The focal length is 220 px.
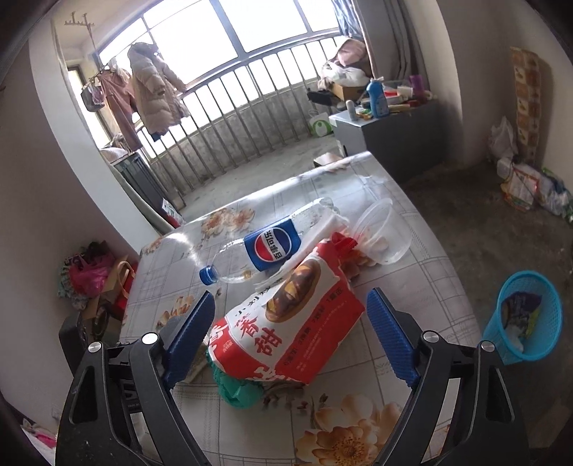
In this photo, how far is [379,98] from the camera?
80.8 centimetres

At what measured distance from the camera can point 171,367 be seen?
6.2cm

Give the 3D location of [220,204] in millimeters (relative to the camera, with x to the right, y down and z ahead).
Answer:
(-613, -282, 1791)

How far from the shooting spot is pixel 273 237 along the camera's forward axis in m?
0.295

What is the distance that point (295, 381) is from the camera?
169mm

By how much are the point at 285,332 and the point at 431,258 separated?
0.612ft

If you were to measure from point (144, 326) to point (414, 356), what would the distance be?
0.426 meters

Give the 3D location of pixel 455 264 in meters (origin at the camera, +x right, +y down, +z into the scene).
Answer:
(0.614, 0.100, 0.660)

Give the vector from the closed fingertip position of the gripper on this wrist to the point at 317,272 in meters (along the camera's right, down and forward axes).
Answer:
(0.020, -0.006, 0.059)

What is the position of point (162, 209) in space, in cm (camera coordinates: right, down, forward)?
(-96.4, -20.9, 142.5)

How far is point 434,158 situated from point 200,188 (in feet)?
7.458

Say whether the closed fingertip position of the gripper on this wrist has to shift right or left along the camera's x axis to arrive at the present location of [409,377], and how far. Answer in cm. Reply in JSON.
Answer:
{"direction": "right", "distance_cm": 4.0}

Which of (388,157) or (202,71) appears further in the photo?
(202,71)

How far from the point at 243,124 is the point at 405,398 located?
2394 mm

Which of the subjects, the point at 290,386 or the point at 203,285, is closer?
the point at 290,386

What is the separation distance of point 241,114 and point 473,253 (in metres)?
2.239

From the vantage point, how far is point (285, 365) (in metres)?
0.164

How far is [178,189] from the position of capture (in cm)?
231.0

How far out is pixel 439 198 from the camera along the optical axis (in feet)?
2.993

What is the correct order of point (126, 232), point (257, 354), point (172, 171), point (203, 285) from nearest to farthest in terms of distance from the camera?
point (257, 354) → point (203, 285) → point (126, 232) → point (172, 171)

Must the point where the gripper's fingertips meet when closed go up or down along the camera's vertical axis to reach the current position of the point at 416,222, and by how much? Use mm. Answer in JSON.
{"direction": "up", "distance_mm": 57}

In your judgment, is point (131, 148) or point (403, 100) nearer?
point (403, 100)

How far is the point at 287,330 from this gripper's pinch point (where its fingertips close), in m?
0.057

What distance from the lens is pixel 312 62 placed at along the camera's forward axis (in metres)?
1.684

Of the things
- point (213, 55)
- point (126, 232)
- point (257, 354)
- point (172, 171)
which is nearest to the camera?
point (257, 354)

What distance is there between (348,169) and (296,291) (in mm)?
329

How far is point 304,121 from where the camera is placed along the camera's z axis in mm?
2091
